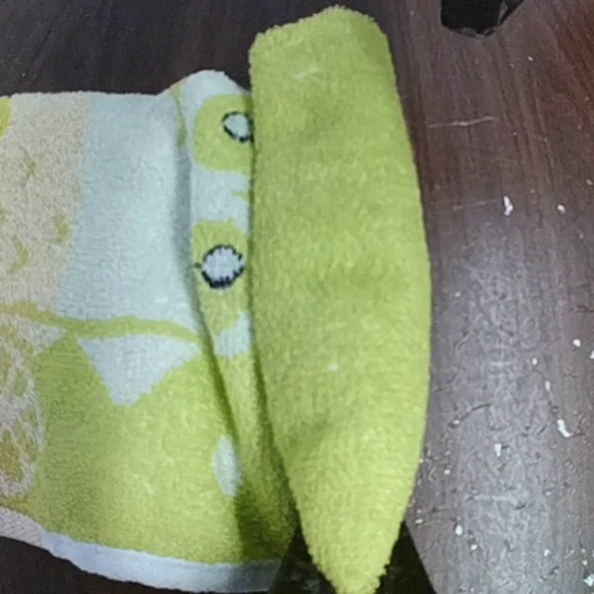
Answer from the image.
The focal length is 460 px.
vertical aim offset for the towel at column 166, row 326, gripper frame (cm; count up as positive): 4.1
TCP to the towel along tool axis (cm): 1.5
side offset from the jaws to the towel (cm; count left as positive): 3.9
